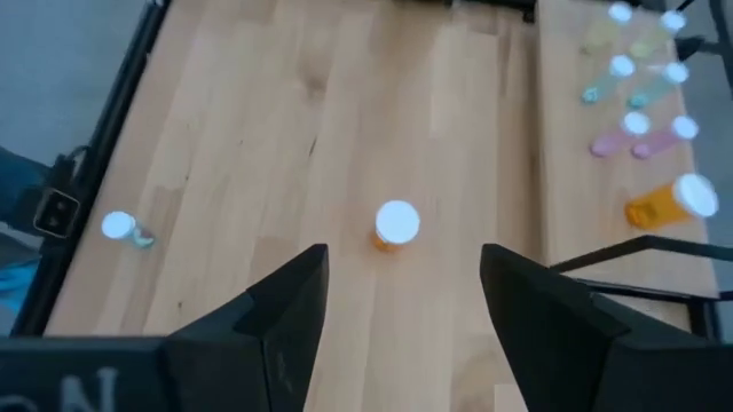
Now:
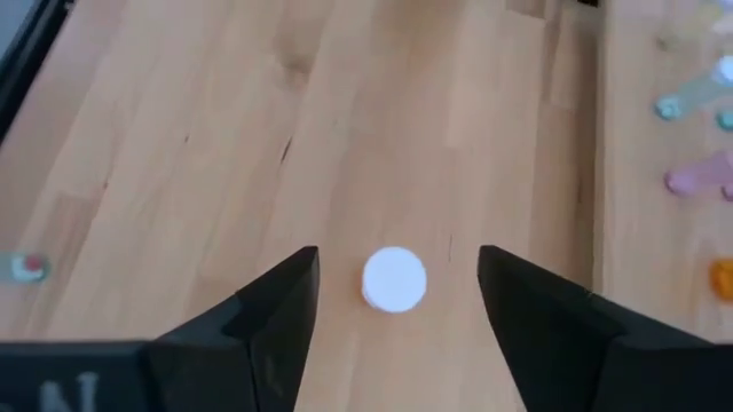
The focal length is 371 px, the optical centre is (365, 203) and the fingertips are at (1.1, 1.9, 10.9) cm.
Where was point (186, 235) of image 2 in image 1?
[246, 212]
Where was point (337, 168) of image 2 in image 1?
[351, 157]
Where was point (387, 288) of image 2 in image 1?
[393, 226]
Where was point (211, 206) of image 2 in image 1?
[262, 190]
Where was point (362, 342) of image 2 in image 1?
[378, 281]
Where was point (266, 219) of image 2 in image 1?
[303, 196]
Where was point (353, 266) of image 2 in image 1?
[368, 221]
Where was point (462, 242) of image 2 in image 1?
[446, 203]
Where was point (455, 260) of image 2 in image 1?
[442, 216]
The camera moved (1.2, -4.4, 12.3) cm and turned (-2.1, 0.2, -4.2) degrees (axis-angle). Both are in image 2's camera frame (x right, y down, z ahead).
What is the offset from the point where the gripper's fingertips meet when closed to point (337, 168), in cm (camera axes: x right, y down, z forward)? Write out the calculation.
Match in image 1: (351, 157)
Lens distortion: small
Corrected for the turn = (351, 157) rotated by (2.1, -0.2, 4.2) degrees = (354, 142)
Disparity in y = 142 - 168 = -26 px
Pixels from centre = 142 - 203 = -61 px
Depth = (focal length * move down - pixels from centre * move ahead) / disparity = (371 * (-4.4) - (-61) * 12.3) / (-26) = (-1632.4 - (-750.3)) / (-26) = -882.1 / (-26) = 33.9 cm
Right of the camera = (x - centre x) * depth / focal length = (337 - 365) * 33.9 / 371 = -2.6 cm
Down from the camera = (y - centre y) * depth / focal length = (168 - 203) * 33.9 / 371 = -3.2 cm
From the fingertips = (right, down, depth) - fingertips = (-2.6, -3.2, 33.9) - (1.1, 1.9, 10.9) = (-3.7, -5.1, 23.0) cm
Would the fingertips close on that exact spot? no
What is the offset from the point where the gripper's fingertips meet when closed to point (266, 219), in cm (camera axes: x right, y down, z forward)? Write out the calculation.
Match in image 1: (303, 196)
Lens distortion: small
Corrected for the turn = (303, 196) rotated by (2.1, -0.2, 4.2) degrees = (303, 178)
Disparity in y = 178 - 219 = -41 px
Pixels from centre = 178 - 203 = -25 px
Depth = (focal length * move down - pixels from centre * move ahead) / disparity = (371 * (-4.4) - (-25) * 12.3) / (-41) = (-1632.4 - (-307.5)) / (-41) = -1324.9 / (-41) = 32.3 cm
Right of the camera = (x - centre x) * depth / focal length = (266 - 365) * 32.3 / 371 = -8.6 cm
Down from the camera = (y - centre y) * depth / focal length = (219 - 203) * 32.3 / 371 = 1.4 cm
From the fingertips = (right, down, depth) - fingertips = (-8.6, 1.4, 32.3) - (1.1, 1.9, 10.9) = (-9.7, -0.5, 21.4) cm
Would the fingertips close on that exact spot? no
